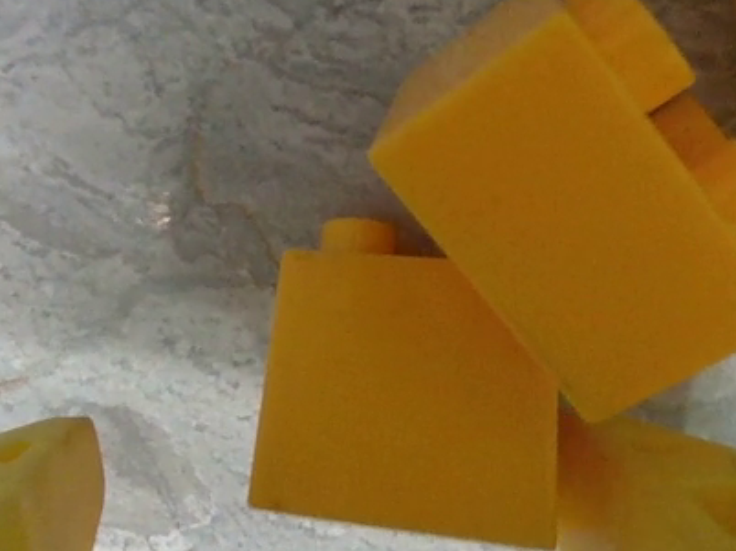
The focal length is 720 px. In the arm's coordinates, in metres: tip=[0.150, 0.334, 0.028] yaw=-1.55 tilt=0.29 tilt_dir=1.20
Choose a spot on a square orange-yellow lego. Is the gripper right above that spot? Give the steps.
Square orange-yellow lego: pixel (403, 398)
Spot straight below the gripper: (348, 389)
Gap right in the image: about 0.011 m
Gap up in the image: about 0.017 m
Image right, in the arm's axes = (cos(yaw), sin(yaw)) = (cos(-1.55), sin(-1.55)) = (0.021, -1.000)
Image up, in the arm's axes = (-sin(yaw), cos(yaw)) = (1.000, 0.021)
Move = gap right * image right + gap up * image up = 0.011 * (0.021, -1.000) + 0.017 * (1.000, 0.021) = (0.017, -0.011) m
New position = tip + move = (0.150, 0.334) + (0.017, -0.011) = (0.167, 0.323) m
Length of the move = sqrt(0.017^2 + (-0.011)^2) = 0.02025 m
Lined up (within 0.02 m)? 0.02025 >= 0.02, so no
